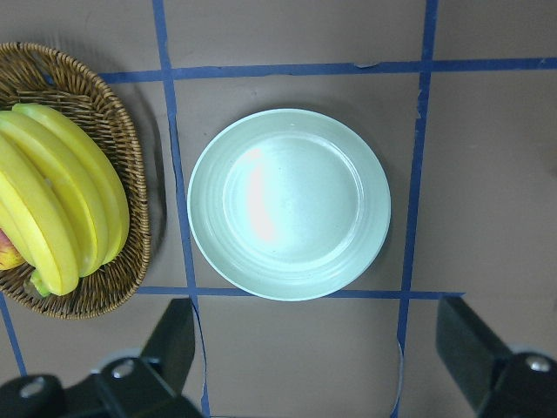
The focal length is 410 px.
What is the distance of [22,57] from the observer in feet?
1.190

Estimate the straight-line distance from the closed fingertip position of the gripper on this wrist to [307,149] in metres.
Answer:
0.248

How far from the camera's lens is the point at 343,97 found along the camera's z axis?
1.237 ft

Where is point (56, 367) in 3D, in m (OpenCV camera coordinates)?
(-0.294, 0.206, 0.521)

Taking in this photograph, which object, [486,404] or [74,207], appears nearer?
[486,404]

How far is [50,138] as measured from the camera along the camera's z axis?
0.344m

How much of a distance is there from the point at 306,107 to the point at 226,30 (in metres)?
0.099

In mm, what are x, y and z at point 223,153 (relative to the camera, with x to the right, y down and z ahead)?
(-59, -51, 388)

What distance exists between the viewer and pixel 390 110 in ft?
1.240

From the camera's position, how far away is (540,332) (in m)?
0.449

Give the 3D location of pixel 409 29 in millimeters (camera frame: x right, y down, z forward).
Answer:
(108, -155, 353)

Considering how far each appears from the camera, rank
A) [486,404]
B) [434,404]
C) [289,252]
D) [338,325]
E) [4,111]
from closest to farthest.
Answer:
[486,404]
[4,111]
[289,252]
[338,325]
[434,404]

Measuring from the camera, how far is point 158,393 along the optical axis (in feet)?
0.288

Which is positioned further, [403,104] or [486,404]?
[403,104]

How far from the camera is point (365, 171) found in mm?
384

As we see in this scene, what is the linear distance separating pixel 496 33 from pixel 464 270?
0.231 meters

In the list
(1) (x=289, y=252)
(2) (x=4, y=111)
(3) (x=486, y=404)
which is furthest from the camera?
(1) (x=289, y=252)

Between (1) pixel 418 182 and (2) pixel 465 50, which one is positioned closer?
(2) pixel 465 50

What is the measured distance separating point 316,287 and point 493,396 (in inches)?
13.61

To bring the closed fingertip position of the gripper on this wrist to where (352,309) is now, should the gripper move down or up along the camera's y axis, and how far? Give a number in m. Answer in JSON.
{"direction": "down", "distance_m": 0.076}

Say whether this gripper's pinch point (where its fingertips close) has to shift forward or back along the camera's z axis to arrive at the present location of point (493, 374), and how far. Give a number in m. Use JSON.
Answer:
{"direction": "back", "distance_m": 0.053}

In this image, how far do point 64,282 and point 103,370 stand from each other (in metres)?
0.288

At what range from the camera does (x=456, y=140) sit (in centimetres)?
38.3

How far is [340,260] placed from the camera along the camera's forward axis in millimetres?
419

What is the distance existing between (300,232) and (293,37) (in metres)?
0.186

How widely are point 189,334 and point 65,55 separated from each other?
12.51 inches

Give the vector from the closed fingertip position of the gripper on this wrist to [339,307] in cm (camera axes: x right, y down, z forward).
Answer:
(5.0, 7.4, 29.8)
